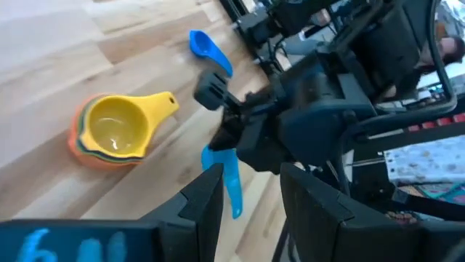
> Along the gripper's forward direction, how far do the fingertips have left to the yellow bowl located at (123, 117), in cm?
18.1 centimetres
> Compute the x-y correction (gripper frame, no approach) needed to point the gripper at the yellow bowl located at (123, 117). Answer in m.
Left 0.146 metres, then down 0.025 metres
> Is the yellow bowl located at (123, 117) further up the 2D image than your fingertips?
Yes
